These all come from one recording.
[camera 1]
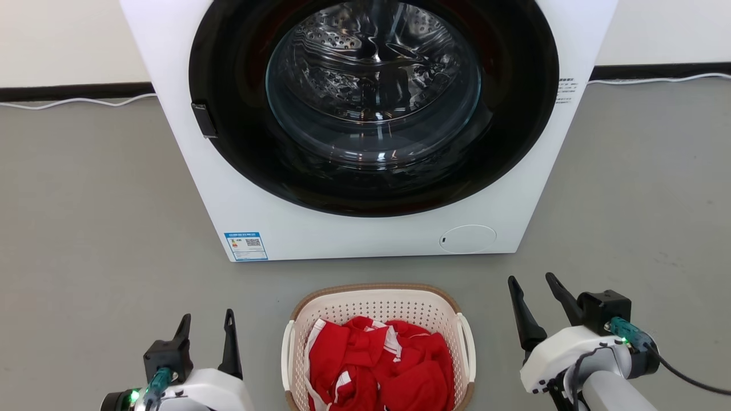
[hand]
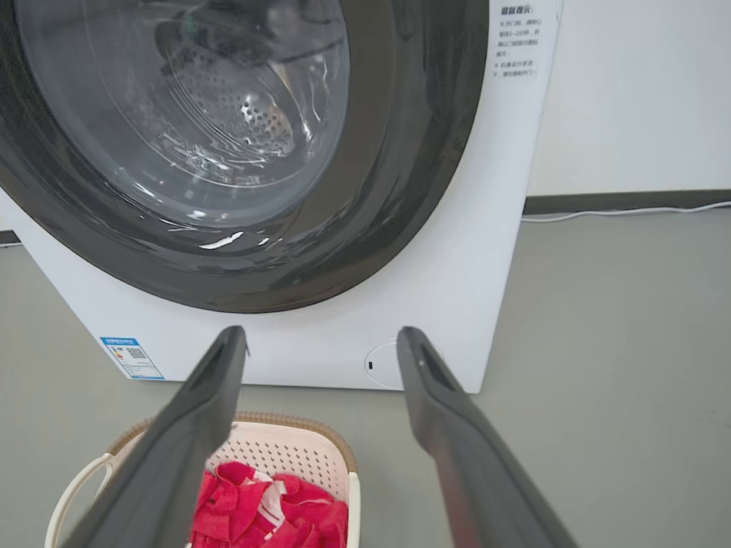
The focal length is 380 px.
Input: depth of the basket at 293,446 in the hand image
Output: 40.1cm
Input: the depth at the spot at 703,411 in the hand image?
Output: 43.7cm
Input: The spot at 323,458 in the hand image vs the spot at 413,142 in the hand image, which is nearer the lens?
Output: The spot at 413,142 in the hand image
